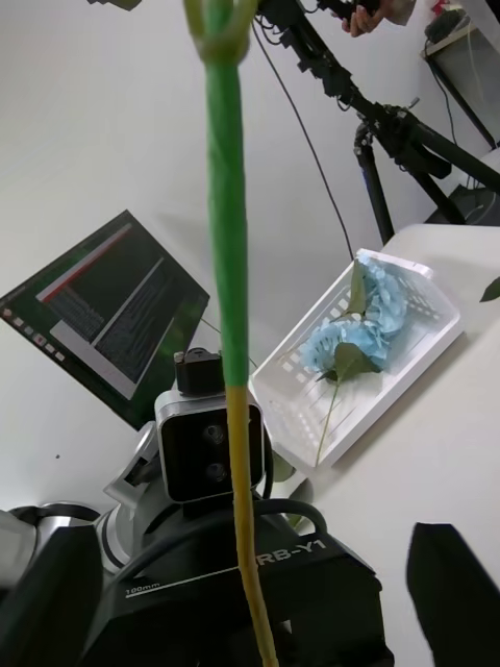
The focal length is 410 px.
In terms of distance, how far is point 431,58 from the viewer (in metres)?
2.05

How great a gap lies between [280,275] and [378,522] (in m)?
1.92

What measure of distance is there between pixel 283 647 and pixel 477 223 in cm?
232.4

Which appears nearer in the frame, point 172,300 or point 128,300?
point 128,300

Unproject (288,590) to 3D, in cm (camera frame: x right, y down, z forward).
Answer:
(1.6, 9.2, 14.6)

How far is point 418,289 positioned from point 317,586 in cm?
60.1

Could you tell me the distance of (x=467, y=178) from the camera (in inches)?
93.95

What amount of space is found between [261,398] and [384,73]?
6.630 feet

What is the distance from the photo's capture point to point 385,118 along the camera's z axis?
95.3 cm

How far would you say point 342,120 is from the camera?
2116 millimetres

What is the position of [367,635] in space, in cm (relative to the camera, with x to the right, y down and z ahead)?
(4.8, 11.7, 15.8)

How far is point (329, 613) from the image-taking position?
15.2 cm

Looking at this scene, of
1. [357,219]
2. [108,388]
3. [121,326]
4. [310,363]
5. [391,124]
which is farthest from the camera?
[357,219]

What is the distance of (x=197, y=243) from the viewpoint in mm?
2244

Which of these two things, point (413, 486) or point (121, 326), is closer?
point (413, 486)

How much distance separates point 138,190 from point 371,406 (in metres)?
1.87

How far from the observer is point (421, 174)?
4.127 ft

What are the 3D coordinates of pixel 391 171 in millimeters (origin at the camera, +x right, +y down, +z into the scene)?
(814, -910, 2264)

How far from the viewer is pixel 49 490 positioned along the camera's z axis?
2542 millimetres

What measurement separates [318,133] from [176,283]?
3.516 feet

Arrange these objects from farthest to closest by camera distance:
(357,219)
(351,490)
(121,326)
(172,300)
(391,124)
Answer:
(357,219) → (172,300) → (121,326) → (391,124) → (351,490)

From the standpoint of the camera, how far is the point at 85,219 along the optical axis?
6.942 feet

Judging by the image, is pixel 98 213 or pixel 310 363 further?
pixel 98 213
